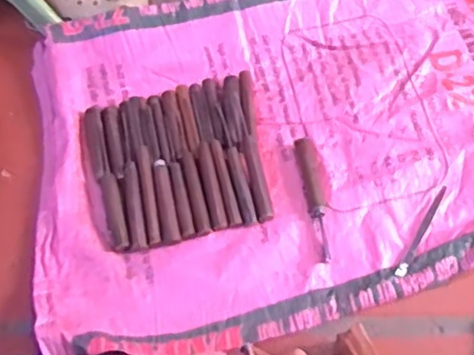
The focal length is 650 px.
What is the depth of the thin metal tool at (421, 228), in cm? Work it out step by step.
Edges: (443, 186), (398, 277)
Actual size parallel to the image plane ≈ 12.7 cm
Size in pixels = √((443 - 398)² + (277 - 186)²) = 102 px
Depth = focal length × actual size / size in pixels = 650 × 12.7 / 102 = 80.9 cm
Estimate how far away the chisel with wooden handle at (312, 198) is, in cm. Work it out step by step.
Edges: (301, 137), (330, 259)
Actual size parallel to the image plane ≈ 15.9 cm
Size in pixels = √((330 - 301)² + (259 - 137)²) = 125 px
Depth = focal length × actual size / size in pixels = 650 × 15.9 / 125 = 82.7 cm
